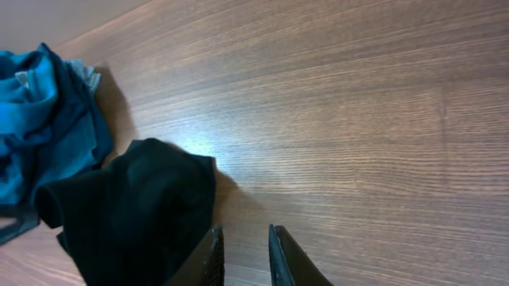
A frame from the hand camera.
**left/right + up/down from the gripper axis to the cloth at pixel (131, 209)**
left: 12.9cm, down: 10.8cm

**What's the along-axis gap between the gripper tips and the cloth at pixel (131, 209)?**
14.7cm

